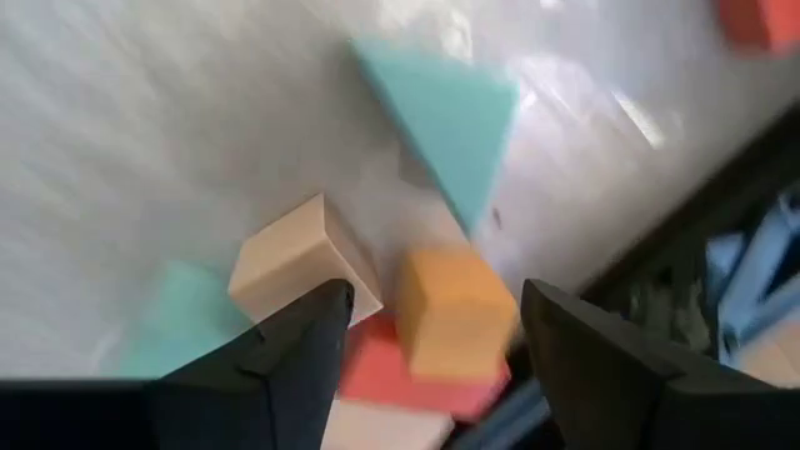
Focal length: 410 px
<question>Going sideways from the left border of the picture to the tan block seen at (298, 260), would the path cross the orange block seen at (453, 310)'s horizontal position?</question>
<answer>no</answer>
<question>Tallying items from right to left across the image, does the orange block seen at (453, 310) get tallied before the tan block seen at (298, 260)?</question>
<answer>yes</answer>
